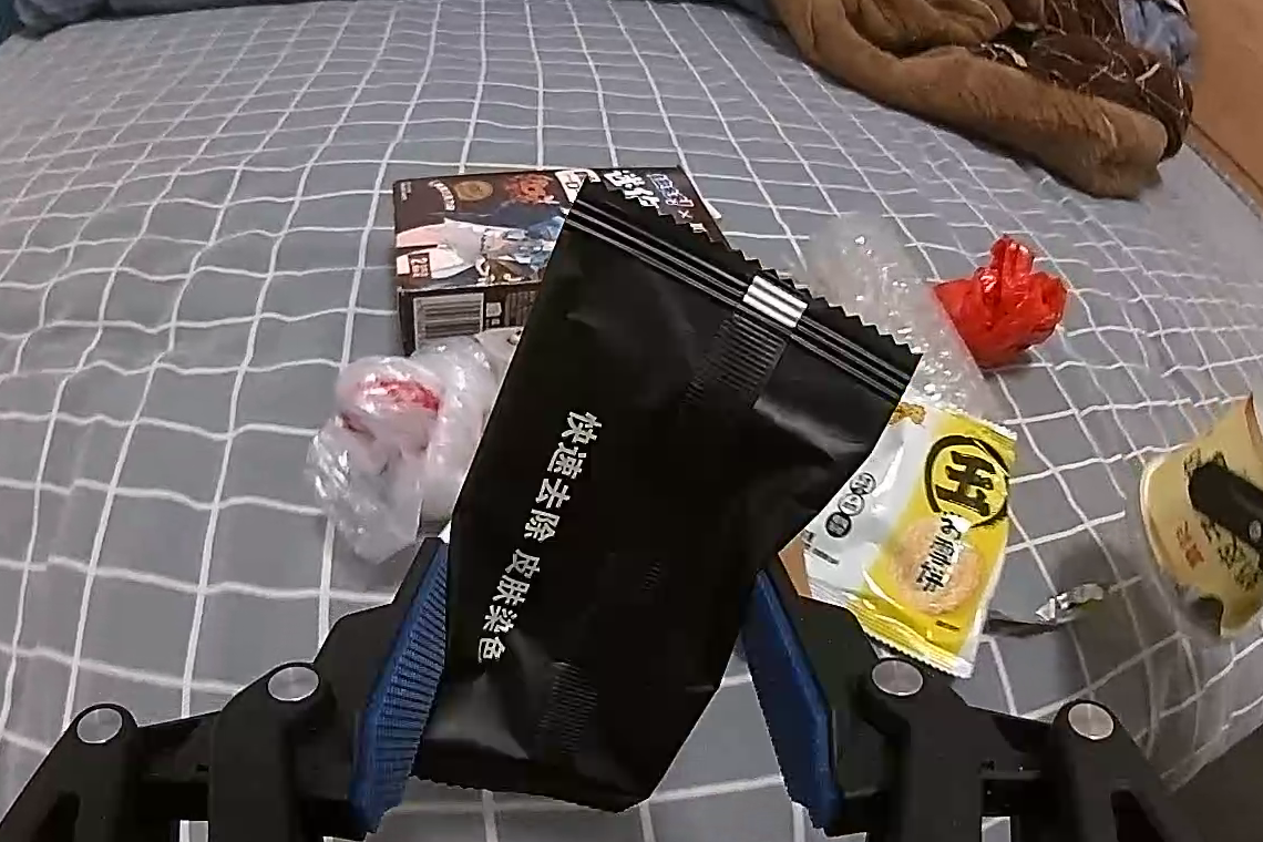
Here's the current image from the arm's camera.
Query: From the camera's view, would pushing the yellow snack packet @ (907, 546) on its right side make it slide toward the black packet @ (686, 407)?
1. no
2. yes
Result: 2
Query: If this photo were printed on thin paper and viewed through the back against a light, would the yellow snack packet @ (907, 546) appear to the right or left of the black packet @ (686, 407)?
1. left
2. right
Result: 1
Query: Scanning the photo bottom row first and moving up, which gets encountered later, the yellow snack packet @ (907, 546) or the black packet @ (686, 407)?
1. the yellow snack packet
2. the black packet
Result: 2
Query: If a portrait-mode effect kept the foreground crisp and blurred the background, which of the yellow snack packet @ (907, 546) or the black packet @ (686, 407) would end up sharper?
1. the black packet
2. the yellow snack packet
Result: 1
